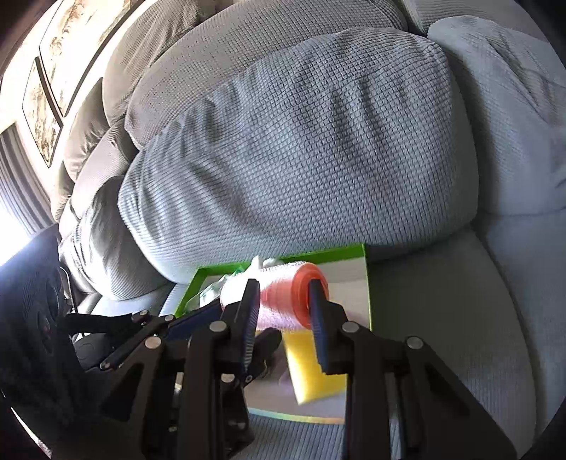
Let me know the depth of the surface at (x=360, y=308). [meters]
about 0.217 m

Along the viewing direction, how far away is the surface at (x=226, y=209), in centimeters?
about 28.8 cm

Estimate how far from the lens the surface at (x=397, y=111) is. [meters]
about 0.187 m

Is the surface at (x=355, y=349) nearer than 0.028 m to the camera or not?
nope

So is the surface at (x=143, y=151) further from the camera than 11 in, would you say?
yep

